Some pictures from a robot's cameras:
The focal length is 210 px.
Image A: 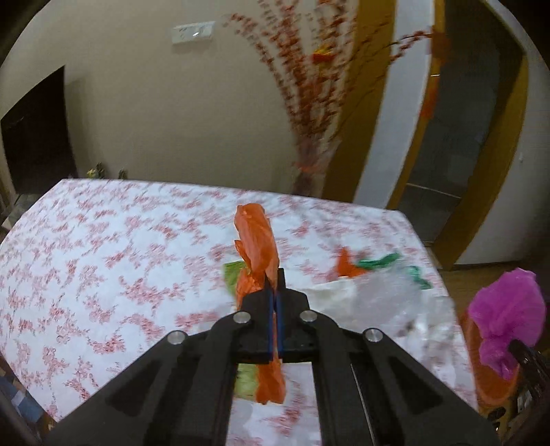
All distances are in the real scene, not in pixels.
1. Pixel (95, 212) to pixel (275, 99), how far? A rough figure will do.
Somewhere around 69 centimeters.
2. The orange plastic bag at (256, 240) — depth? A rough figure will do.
Somewhere near 12 centimeters.
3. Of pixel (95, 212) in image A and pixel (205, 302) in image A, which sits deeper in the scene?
That's pixel (95, 212) in image A.
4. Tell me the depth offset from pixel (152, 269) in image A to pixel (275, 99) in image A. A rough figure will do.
It's 40 centimeters farther away.
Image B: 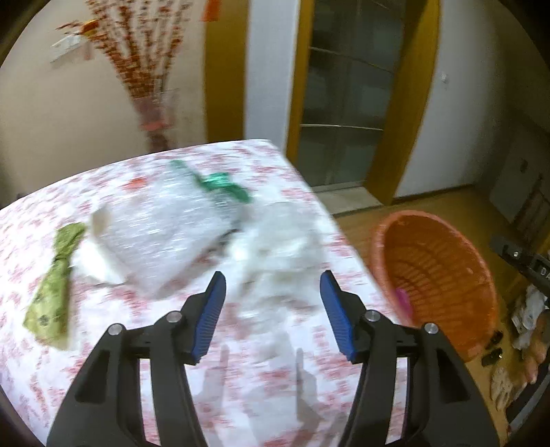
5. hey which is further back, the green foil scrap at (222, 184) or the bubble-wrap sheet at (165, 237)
The green foil scrap, I'd say.
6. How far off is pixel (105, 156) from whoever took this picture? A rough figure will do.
Around 66 centimeters.
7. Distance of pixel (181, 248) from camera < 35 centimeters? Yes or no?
yes
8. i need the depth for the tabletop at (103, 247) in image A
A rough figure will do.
Roughly 30 centimeters from the viewpoint.
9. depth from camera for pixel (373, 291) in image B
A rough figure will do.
That's 21 centimeters.
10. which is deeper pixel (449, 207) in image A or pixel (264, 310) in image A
I think pixel (449, 207) in image A.
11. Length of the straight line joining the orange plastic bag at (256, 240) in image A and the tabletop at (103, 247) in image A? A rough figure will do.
Roughly 37 centimeters.
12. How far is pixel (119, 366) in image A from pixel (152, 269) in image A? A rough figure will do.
Roughly 17 centimeters in a straight line.
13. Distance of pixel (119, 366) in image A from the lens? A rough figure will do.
16 centimeters.
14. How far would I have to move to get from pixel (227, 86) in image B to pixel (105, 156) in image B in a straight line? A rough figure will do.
Estimated: 60 centimeters.
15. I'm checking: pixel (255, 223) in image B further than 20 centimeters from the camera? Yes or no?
yes
